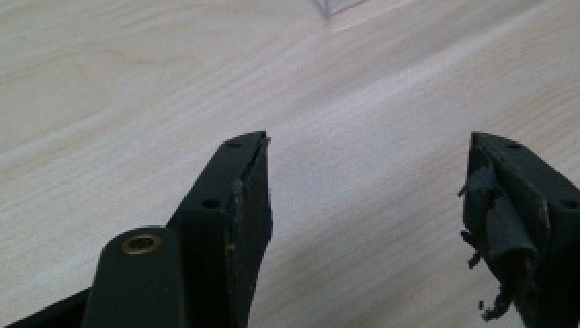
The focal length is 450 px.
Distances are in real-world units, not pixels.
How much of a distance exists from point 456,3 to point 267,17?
7.2cm

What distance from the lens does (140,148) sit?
0.490ft

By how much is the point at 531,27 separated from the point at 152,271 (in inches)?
6.12

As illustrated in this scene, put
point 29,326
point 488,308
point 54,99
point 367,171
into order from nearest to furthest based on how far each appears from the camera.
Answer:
point 29,326, point 488,308, point 367,171, point 54,99

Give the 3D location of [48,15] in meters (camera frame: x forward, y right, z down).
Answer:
(0.178, -0.093, -0.058)

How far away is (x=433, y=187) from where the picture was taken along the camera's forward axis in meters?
0.133

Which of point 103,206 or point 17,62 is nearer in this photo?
point 103,206

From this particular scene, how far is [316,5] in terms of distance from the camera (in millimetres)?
169

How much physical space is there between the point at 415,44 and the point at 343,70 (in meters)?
0.029

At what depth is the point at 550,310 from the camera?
0.073m

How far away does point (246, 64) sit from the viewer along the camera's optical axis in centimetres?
16.0

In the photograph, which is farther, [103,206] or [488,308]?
[103,206]

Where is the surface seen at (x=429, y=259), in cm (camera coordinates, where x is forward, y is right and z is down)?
(12.5, 4.0, 2.7)

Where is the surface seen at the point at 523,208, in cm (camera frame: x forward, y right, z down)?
(7.7, 4.2, 0.8)

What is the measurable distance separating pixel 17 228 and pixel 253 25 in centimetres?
10.1

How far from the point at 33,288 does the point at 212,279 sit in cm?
8.4

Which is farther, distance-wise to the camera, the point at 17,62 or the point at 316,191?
the point at 17,62

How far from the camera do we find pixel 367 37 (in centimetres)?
16.0

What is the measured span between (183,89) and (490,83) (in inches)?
4.20

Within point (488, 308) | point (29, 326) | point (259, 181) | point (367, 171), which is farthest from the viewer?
point (367, 171)

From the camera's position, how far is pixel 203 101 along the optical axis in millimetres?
155

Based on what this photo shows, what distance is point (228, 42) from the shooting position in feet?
0.540

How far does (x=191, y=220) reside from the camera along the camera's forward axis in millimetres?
74
